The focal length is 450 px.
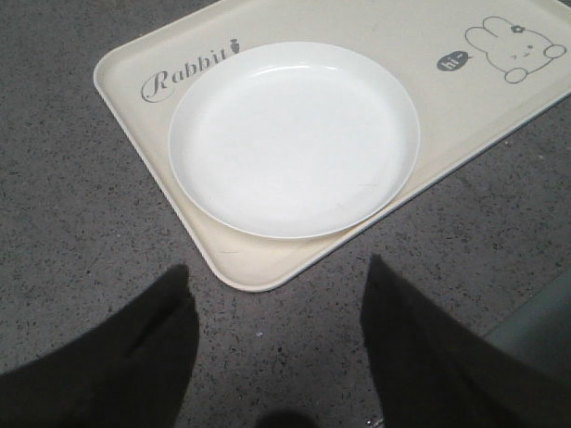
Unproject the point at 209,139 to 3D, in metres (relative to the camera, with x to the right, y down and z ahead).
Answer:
(-0.060, -0.059, 0.355)

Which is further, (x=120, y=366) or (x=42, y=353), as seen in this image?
(x=42, y=353)

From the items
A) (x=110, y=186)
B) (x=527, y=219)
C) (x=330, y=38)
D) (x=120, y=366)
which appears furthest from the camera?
(x=330, y=38)

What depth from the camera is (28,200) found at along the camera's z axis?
0.342 m

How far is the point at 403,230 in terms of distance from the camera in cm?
31.2

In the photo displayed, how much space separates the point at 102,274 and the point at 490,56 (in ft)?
1.155

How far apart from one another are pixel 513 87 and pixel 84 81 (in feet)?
1.194

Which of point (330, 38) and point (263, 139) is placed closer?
point (263, 139)

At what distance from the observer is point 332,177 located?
1.085ft

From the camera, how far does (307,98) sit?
369 mm

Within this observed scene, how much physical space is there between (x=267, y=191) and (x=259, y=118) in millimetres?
70

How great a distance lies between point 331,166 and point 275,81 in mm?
98

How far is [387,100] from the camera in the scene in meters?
0.352

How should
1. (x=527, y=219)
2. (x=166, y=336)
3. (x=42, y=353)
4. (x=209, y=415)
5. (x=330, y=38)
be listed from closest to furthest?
(x=166, y=336) < (x=209, y=415) < (x=42, y=353) < (x=527, y=219) < (x=330, y=38)

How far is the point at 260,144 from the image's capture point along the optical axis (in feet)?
1.149

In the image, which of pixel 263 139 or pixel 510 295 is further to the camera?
pixel 263 139

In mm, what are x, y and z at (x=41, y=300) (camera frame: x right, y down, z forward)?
(-160, 56, 302)

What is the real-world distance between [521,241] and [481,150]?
72 millimetres

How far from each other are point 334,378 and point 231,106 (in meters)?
0.222

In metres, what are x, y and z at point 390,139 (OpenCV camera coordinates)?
(0.079, -0.056, 0.341)

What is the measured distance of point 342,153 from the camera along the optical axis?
0.340m

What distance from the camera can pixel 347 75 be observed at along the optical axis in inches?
14.63

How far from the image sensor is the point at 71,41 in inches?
16.92
